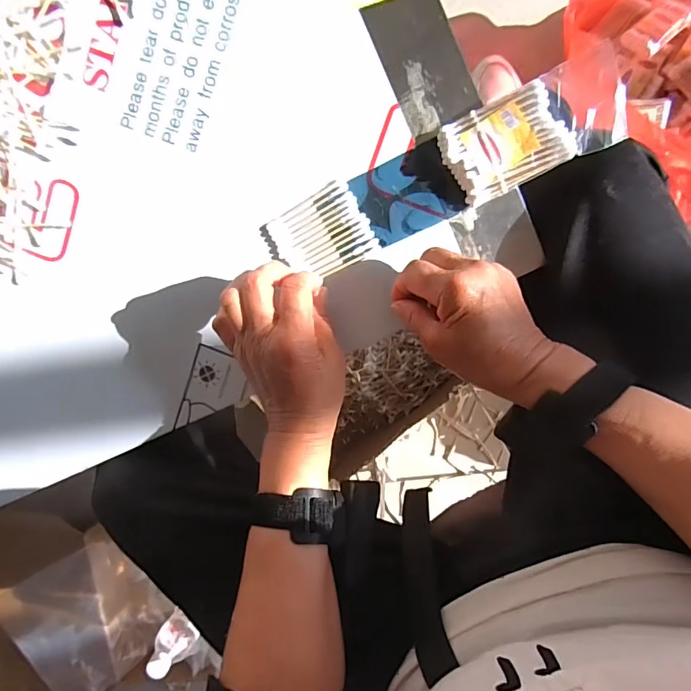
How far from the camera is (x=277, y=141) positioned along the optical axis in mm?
363

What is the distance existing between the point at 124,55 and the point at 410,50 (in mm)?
228

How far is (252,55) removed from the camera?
356 millimetres

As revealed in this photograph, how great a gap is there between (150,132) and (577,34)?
2.089 ft

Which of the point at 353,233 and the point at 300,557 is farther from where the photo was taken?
the point at 353,233

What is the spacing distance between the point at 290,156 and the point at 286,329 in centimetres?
15.2

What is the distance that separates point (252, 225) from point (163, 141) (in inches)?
3.85

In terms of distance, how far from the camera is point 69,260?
1.294ft

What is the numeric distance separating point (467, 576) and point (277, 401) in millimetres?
181

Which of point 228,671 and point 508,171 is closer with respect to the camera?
point 228,671

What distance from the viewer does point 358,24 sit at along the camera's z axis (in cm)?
34.5

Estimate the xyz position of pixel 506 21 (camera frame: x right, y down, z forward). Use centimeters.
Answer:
(26.2, -52.7, 73.8)

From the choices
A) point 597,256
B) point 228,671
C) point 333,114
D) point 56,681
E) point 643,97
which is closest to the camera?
point 228,671

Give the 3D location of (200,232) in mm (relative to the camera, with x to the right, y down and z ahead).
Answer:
(-121, -95, 380)

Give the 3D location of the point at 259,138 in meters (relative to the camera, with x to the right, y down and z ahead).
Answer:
(-0.069, -0.166, 0.364)

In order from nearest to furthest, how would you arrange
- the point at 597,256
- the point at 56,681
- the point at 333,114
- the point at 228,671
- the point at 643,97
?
the point at 228,671, the point at 597,256, the point at 333,114, the point at 643,97, the point at 56,681

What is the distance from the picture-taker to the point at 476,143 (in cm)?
33.1

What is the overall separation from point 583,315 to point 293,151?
0.832 feet

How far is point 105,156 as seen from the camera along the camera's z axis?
1.228ft

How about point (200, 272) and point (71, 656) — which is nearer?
point (200, 272)

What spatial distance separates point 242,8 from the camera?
350 millimetres

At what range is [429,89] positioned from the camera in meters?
0.345

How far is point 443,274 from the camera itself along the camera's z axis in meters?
0.290
